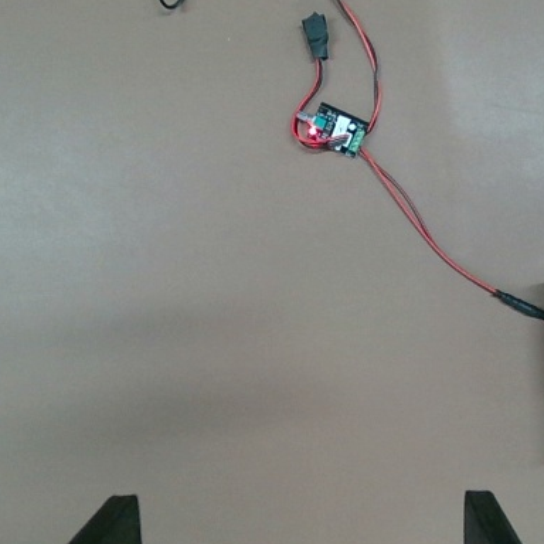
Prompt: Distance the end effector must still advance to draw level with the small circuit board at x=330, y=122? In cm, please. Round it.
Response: Still 36 centimeters.

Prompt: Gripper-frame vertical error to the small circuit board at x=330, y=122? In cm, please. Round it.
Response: Move the gripper 19 centimeters up.

